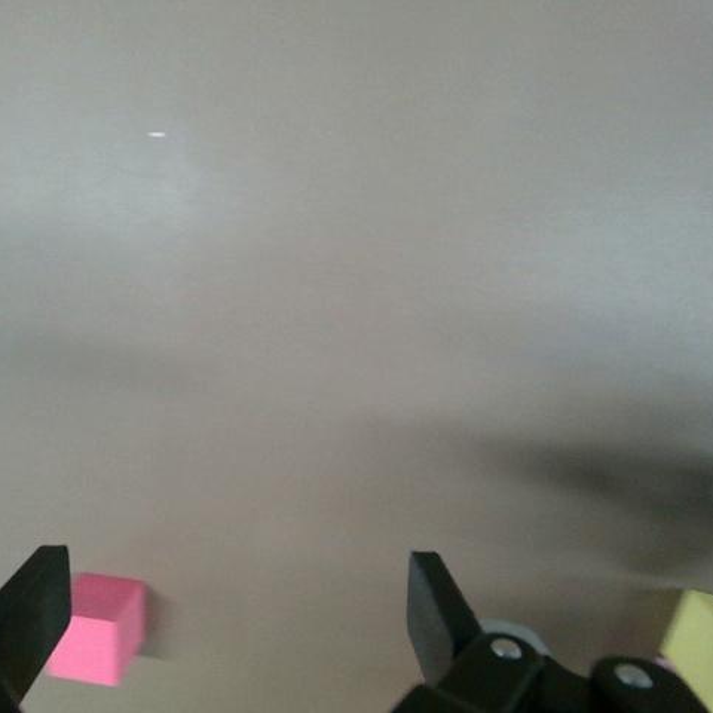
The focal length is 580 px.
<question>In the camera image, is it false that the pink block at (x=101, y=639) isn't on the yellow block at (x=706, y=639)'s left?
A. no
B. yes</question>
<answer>B</answer>
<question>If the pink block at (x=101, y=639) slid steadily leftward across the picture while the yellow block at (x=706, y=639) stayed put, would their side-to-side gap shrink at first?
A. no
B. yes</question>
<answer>A</answer>
